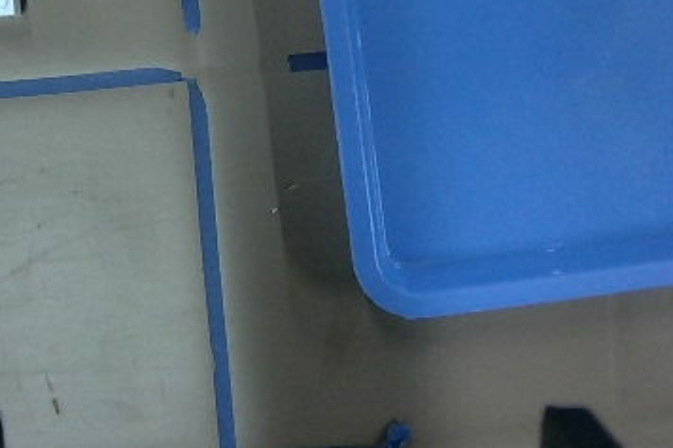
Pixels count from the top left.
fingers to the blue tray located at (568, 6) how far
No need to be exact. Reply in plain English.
It's 42 cm.
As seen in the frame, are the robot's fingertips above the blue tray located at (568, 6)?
No.
